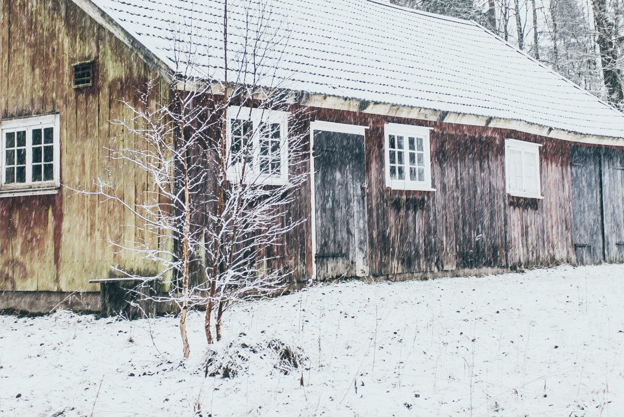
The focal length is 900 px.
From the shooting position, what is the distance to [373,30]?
18.0 metres

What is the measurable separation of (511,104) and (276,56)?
21.5 feet

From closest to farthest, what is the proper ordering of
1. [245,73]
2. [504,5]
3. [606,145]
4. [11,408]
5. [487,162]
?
[11,408] < [245,73] < [487,162] < [606,145] < [504,5]

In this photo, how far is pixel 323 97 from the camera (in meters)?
13.9

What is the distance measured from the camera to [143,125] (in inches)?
470

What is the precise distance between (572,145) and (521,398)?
13.0 meters

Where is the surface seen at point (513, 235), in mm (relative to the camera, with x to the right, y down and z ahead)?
(4036, 527, 17889)

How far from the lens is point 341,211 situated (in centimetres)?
1453

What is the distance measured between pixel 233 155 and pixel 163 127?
991 mm

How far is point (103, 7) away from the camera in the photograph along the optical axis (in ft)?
39.6

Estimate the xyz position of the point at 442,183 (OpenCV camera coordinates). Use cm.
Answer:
(238, -46, 1628)

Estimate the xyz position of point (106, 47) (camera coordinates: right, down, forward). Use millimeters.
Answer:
(-2827, -2236, 12463)

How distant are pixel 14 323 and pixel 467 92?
941 centimetres

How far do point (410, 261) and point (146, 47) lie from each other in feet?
20.7

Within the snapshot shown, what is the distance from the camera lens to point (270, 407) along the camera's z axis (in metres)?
7.72

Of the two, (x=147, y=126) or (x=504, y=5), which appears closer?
(x=147, y=126)

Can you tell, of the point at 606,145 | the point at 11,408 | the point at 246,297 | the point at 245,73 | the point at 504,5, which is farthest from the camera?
the point at 504,5

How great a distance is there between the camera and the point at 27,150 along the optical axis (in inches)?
528

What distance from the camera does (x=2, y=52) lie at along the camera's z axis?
1372 cm

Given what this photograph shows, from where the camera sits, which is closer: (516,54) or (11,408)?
(11,408)

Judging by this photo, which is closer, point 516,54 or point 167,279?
point 167,279

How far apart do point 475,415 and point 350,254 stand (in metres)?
7.30

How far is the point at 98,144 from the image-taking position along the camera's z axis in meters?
12.5
